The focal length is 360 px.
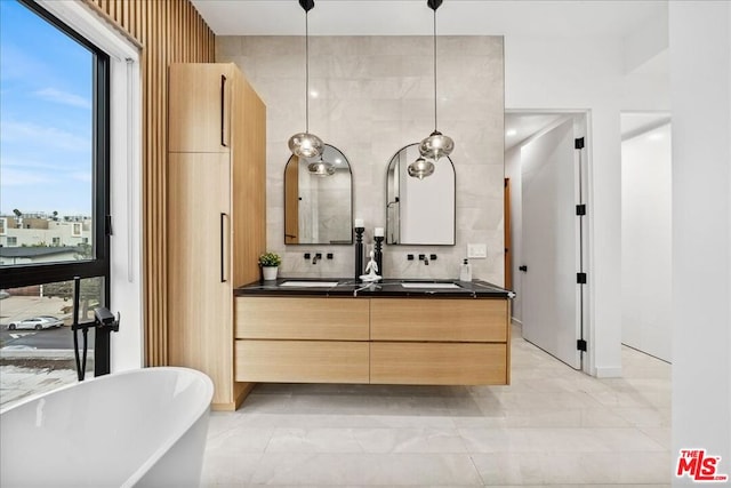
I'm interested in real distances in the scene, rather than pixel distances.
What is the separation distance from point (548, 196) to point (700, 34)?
2.89m

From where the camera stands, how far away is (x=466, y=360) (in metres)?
2.33

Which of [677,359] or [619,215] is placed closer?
[677,359]

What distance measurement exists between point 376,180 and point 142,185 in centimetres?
172

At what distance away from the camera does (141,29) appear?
7.02ft

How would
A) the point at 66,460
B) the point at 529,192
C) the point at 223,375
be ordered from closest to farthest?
the point at 66,460
the point at 223,375
the point at 529,192

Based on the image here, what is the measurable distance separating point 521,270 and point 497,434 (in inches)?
101

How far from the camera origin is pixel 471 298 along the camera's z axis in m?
2.33

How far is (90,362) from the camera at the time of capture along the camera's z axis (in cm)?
206

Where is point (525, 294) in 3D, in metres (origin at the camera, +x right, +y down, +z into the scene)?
(1.87, 0.59, 4.16)

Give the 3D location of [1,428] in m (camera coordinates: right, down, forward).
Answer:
(-1.29, 0.65, 1.26)

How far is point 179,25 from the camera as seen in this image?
8.32 ft

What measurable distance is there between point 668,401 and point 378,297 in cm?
225

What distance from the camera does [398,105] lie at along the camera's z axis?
3.06 meters

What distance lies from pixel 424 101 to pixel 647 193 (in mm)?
2722

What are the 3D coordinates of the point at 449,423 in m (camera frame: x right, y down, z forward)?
(0.54, 1.15, 2.28)

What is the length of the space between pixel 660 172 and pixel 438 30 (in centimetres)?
271

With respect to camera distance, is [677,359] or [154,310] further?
[154,310]

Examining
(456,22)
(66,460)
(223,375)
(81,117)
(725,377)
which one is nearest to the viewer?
(725,377)

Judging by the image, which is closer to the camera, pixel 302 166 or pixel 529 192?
pixel 302 166

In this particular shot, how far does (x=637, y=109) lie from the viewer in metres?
3.11

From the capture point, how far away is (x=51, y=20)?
174 cm

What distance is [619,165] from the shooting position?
3.07 m
